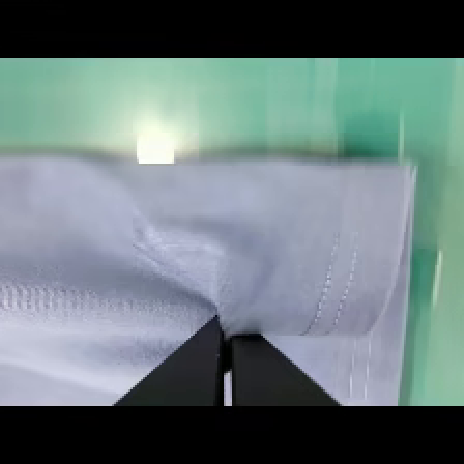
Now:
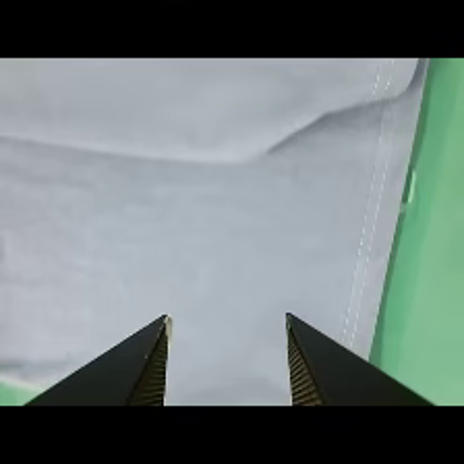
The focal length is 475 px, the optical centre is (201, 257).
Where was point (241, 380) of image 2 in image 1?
out of view
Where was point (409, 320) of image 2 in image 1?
out of view
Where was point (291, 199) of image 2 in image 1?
out of view
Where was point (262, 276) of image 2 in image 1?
out of view
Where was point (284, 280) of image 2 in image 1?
out of view
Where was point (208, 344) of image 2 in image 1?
out of view
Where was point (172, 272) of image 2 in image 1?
out of view
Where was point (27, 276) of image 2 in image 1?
out of view
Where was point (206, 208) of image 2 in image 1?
out of view
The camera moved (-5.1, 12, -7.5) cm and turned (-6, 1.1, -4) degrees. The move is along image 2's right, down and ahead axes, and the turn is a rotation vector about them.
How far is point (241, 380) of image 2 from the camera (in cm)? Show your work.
Match in image 1: out of view, so can't triangulate
Depth by eye ≈ 37.0 cm
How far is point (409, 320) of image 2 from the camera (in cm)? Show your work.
Match in image 1: out of view, so can't triangulate
Depth by eye ≈ 32.3 cm
